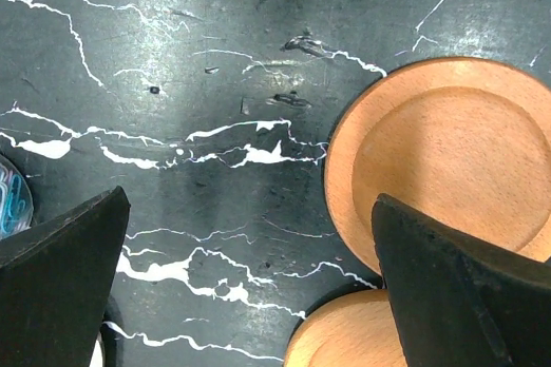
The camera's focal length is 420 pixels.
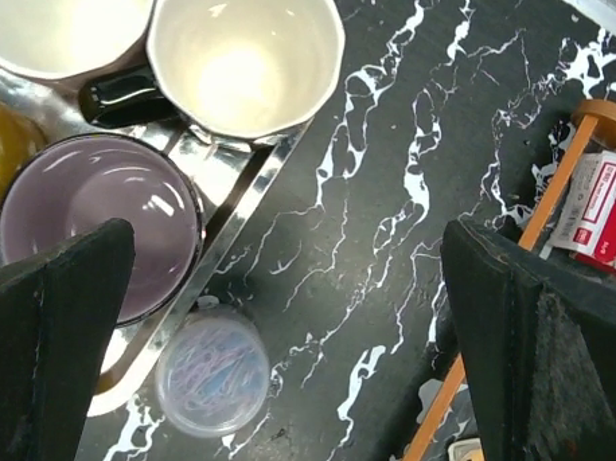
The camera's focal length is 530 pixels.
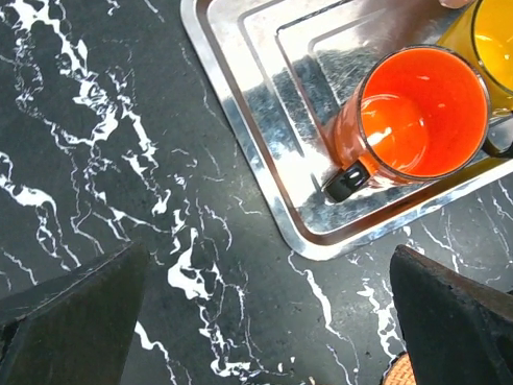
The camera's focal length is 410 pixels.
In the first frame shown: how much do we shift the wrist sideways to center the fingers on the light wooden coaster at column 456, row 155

7.6 centimetres to the right

